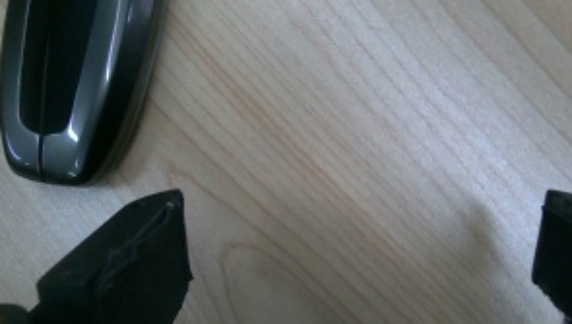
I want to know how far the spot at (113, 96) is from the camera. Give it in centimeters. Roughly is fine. 12 cm
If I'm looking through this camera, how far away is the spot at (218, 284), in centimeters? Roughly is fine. 12 cm
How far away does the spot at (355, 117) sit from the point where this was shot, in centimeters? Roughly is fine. 12 cm
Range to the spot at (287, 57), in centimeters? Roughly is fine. 13 cm
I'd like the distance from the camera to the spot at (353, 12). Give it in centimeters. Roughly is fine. 13 cm
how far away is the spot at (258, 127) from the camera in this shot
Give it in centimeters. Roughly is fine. 13 cm
